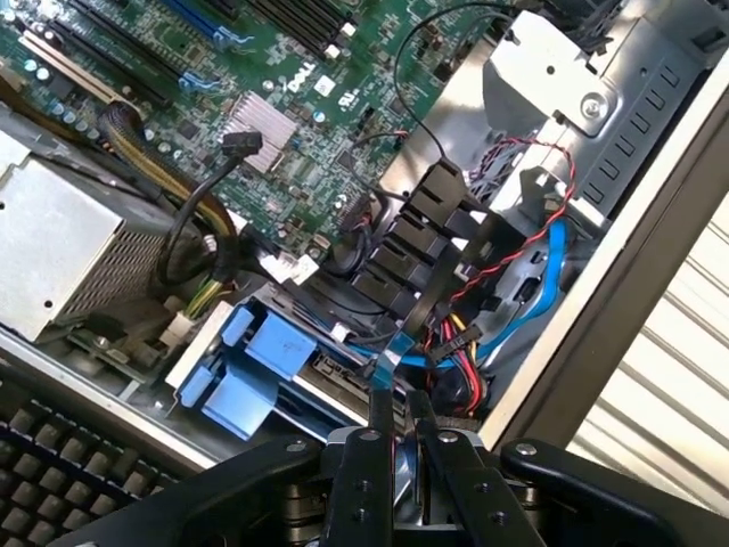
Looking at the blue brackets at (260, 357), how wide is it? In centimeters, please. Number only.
2.6
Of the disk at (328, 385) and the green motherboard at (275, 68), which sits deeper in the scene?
green motherboard
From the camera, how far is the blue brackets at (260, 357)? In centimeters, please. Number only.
20.3
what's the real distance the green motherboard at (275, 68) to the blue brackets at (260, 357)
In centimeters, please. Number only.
23.6
